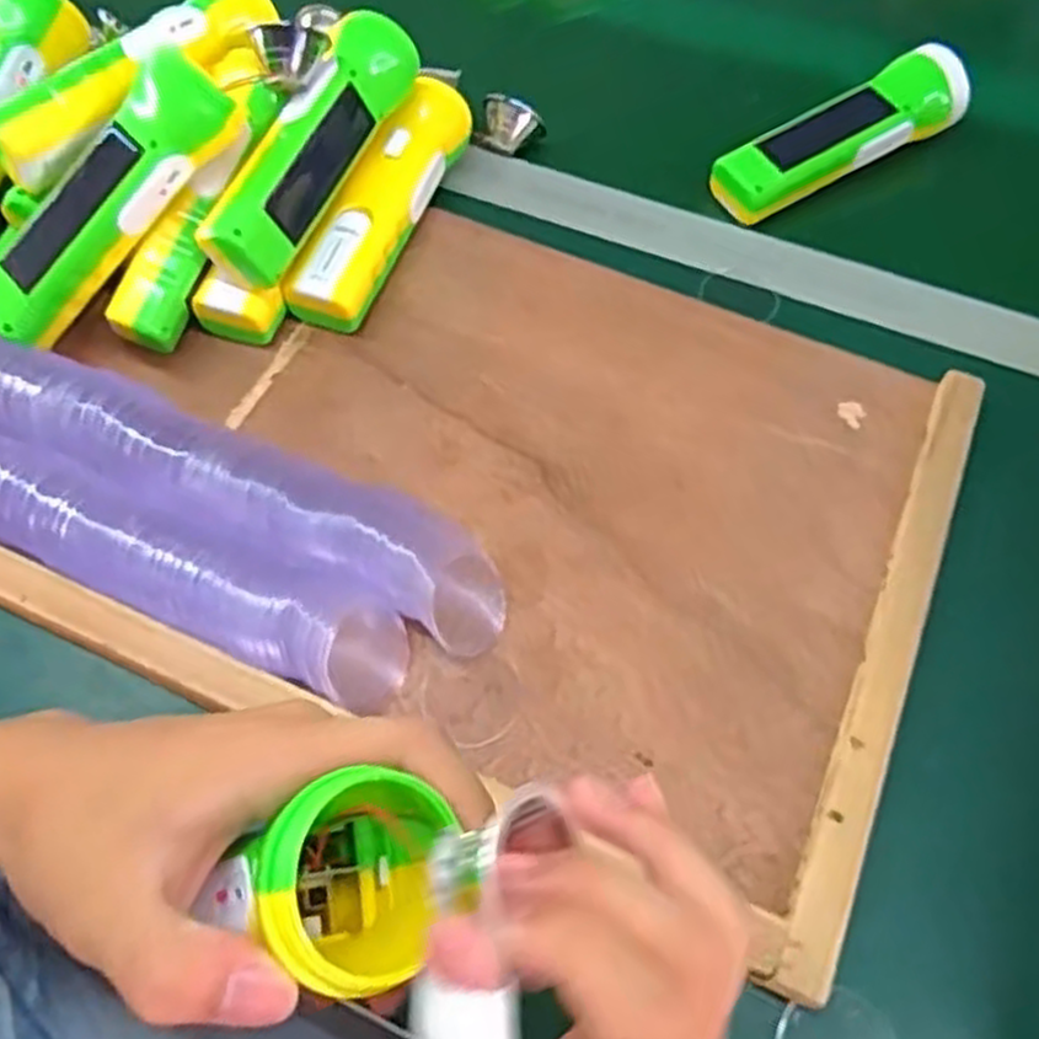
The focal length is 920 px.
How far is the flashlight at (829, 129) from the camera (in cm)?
56.7
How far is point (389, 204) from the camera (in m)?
0.502
